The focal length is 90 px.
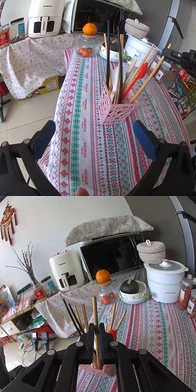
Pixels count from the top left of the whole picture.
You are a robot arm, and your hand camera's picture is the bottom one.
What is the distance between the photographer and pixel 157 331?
0.934 ft

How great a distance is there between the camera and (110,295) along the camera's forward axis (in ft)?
1.86

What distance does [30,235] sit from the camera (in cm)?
62.4

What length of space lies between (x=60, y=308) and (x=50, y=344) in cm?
44.1

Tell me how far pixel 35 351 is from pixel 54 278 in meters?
0.84

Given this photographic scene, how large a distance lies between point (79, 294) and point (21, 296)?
70.4 cm

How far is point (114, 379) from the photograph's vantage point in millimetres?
186

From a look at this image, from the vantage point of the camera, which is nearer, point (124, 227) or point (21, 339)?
point (124, 227)

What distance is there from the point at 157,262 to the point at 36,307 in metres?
0.92

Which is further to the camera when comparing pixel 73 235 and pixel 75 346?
pixel 73 235

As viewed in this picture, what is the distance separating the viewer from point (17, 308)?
2.259ft

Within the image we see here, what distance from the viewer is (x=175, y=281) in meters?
0.29

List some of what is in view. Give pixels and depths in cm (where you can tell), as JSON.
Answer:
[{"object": "wooden chopstick", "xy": [94, 310]}, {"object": "holder", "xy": [94, 369], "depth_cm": 16.2}, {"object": "white pot", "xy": [165, 283], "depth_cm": 32.8}, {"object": "green squash", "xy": [131, 289], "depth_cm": 44.0}]

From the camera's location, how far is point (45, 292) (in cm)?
67.3

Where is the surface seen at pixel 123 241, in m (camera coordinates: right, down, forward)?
(0.162, -0.346, 0.523)

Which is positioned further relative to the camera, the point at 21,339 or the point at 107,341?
the point at 21,339

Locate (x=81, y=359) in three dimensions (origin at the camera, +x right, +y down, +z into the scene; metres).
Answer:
(-0.014, 0.053, 0.061)

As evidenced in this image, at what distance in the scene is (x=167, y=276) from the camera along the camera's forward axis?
304 mm
